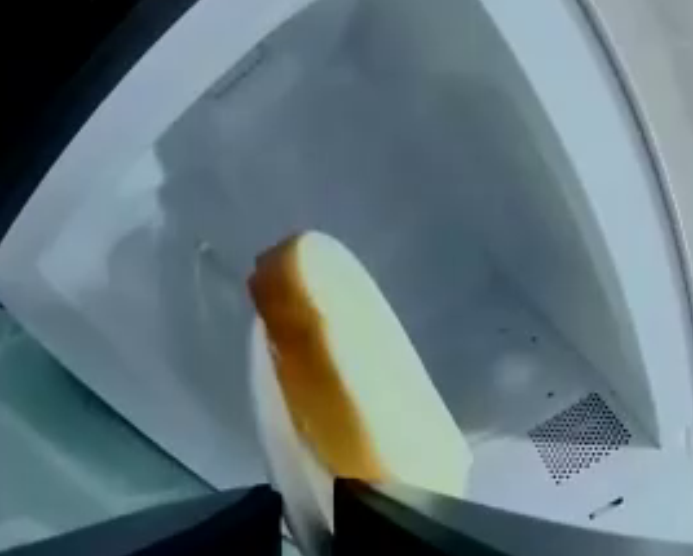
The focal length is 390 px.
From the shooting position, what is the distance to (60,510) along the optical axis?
11.7cm

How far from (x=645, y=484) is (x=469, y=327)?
0.714 ft

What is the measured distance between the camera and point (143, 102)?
0.11 metres

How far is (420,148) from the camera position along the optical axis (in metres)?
0.36

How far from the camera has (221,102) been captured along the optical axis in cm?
29.8

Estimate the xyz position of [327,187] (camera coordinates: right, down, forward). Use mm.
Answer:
(-19, -92, 393)

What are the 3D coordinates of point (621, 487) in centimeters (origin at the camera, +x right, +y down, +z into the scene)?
(17.8, 12.9, 20.7)

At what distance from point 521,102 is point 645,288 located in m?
0.10

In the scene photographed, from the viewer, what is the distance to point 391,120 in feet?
1.19

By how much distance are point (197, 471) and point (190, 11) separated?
20.0 cm

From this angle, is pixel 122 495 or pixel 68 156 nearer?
pixel 68 156

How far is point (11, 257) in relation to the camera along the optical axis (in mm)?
120

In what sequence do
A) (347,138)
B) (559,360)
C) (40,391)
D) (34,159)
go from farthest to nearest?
1. (347,138)
2. (559,360)
3. (40,391)
4. (34,159)

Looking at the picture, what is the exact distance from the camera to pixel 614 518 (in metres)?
0.20

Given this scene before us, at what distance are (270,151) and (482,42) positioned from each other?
278 mm

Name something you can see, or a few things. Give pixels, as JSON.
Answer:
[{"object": "bread", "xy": [352, 373]}]

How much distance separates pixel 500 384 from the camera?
0.32 metres

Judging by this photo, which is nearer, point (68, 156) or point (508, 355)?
point (68, 156)
